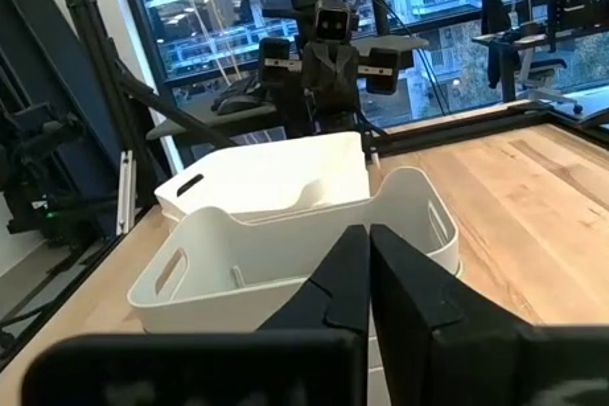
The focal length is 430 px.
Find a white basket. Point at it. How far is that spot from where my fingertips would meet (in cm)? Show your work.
Where the fingertips would meet: pixel (371, 241), depth ~ 10.9 cm
White basket: pixel (325, 159), depth ~ 48.5 cm
Forward = object depth - fingertip depth = 48.5 - 10.9 = 37.6 cm
Right of the fingertips ~ -1.5 cm
Down from the fingertips ~ -2.9 cm
Straight-line distance = sqrt(forward**2 + right**2 + down**2) = sqrt(37.6**2 + (-1.5)**2 + (-2.9)**2) = 37.7 cm
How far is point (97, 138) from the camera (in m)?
2.881
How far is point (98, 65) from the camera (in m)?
0.704
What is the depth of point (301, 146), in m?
0.495
